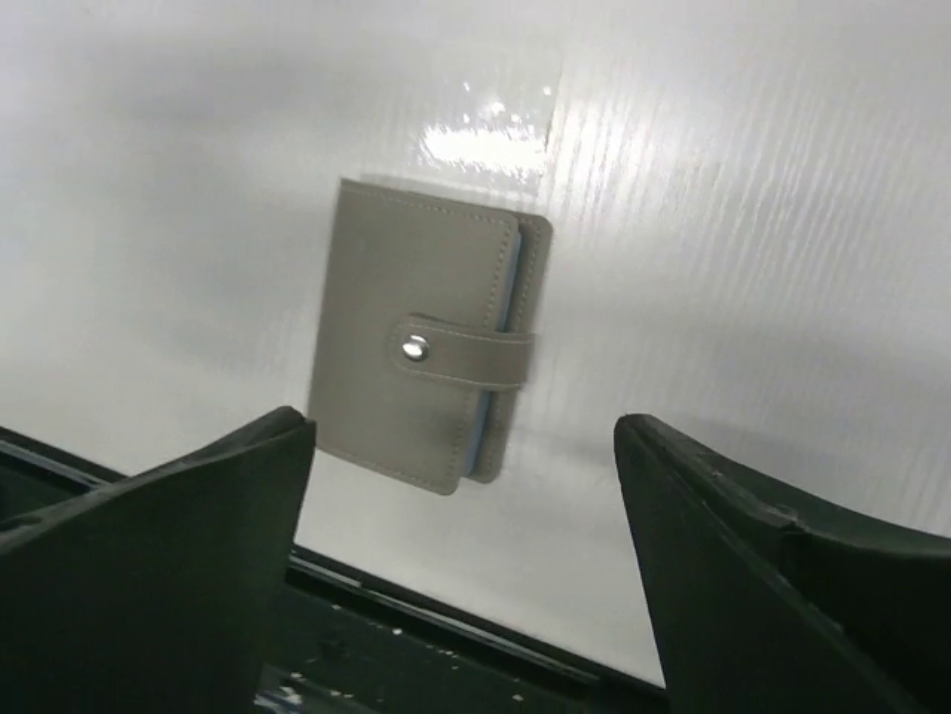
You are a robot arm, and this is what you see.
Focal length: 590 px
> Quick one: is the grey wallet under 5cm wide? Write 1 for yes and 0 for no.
0
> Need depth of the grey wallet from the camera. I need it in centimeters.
20.7cm
